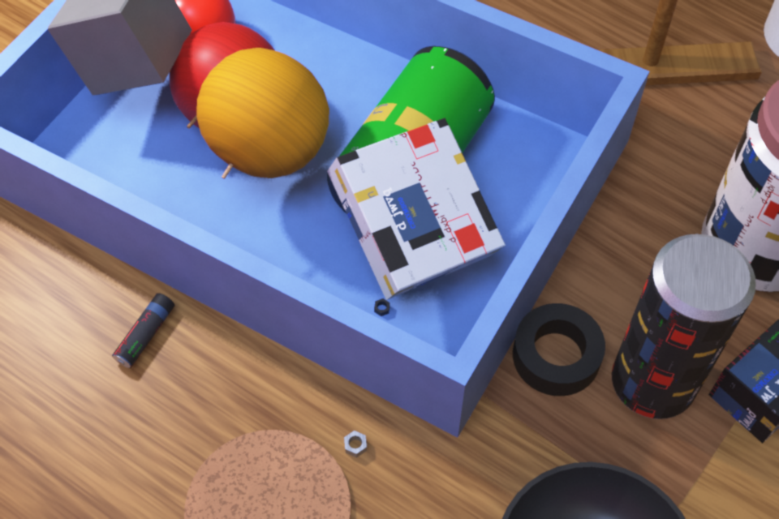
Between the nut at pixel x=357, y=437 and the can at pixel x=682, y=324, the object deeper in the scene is the nut.
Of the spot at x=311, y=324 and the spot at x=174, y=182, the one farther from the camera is the spot at x=174, y=182.
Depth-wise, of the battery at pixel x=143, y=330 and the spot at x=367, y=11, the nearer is the battery at pixel x=143, y=330.
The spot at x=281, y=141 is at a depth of 0.649 m.
